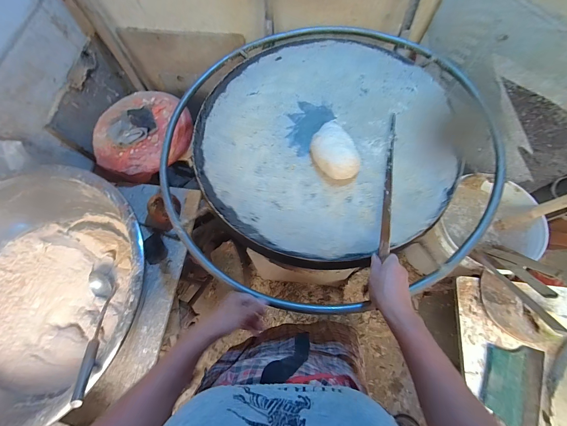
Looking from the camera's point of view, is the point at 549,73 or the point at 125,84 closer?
the point at 549,73

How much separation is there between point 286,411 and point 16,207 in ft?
3.031

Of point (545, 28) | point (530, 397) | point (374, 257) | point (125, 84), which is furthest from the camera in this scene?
point (125, 84)

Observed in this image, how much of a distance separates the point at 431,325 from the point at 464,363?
748 mm

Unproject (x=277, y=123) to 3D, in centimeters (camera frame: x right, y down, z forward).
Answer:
(-1.6, -22.5, 64.5)

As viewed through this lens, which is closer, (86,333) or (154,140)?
(86,333)

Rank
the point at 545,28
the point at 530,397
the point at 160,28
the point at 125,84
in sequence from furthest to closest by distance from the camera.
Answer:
1. the point at 125,84
2. the point at 160,28
3. the point at 545,28
4. the point at 530,397

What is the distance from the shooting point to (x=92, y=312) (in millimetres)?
702

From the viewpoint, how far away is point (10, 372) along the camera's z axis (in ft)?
2.125

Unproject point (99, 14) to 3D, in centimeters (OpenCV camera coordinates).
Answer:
(-67.3, -72.4, 94.0)

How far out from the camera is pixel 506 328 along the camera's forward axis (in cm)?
61.9

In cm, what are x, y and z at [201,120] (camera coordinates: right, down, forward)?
(-21.5, -24.2, 67.1)

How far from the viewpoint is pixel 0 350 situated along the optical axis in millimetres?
662

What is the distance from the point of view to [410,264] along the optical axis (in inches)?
39.19

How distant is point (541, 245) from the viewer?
0.693m

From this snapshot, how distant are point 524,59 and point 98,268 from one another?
51.25 inches

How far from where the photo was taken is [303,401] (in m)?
0.234

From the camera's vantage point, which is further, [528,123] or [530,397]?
[528,123]

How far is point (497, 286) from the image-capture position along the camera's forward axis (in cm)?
64.6

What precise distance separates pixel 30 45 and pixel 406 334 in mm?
1269

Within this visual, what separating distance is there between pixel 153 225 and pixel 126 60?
30.41 inches

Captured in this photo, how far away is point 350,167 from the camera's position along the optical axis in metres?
0.550

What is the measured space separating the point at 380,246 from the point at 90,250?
2.649ft
